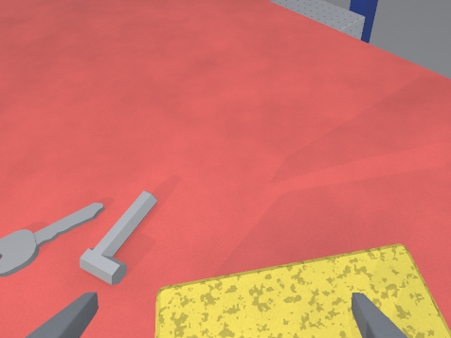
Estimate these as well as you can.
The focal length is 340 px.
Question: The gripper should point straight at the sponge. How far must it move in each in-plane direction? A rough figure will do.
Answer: right by 2 cm, down by 1 cm

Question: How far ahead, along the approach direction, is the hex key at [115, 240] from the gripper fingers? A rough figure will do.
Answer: 5 cm

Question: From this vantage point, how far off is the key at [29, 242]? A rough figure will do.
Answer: 16 cm

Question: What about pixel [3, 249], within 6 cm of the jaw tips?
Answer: no

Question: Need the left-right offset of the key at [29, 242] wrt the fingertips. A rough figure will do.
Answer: left by 10 cm

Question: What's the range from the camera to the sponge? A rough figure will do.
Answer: 11 cm

